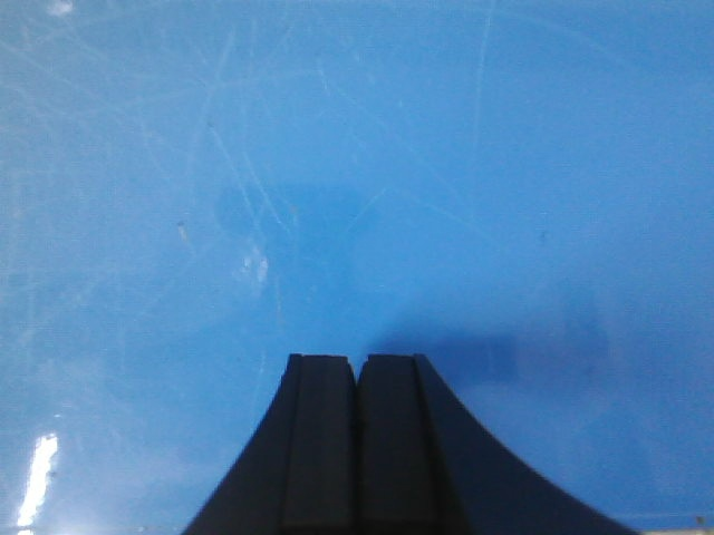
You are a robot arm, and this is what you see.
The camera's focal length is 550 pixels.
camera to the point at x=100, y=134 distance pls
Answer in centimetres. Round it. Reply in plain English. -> Around 15 centimetres.
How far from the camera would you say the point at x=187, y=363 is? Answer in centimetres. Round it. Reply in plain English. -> I'd say 15 centimetres.
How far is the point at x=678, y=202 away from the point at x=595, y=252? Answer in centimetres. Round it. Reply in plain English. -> 3 centimetres
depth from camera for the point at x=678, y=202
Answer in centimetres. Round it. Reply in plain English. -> 15 centimetres from the camera.
